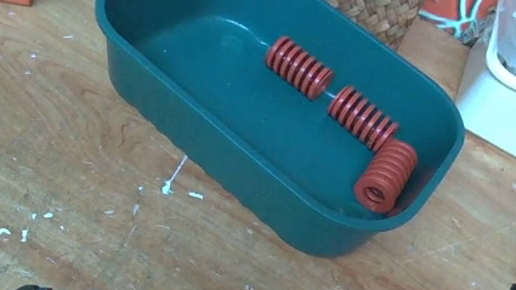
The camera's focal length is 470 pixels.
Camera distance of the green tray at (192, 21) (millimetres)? approx. 392 millimetres
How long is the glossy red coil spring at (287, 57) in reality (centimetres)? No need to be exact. approx. 5 centimetres
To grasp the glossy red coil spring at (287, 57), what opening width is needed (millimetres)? approx. 29 millimetres
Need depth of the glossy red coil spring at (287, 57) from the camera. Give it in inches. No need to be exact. approx. 15 inches
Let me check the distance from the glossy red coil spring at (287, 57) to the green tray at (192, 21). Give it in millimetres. approx. 87 millimetres
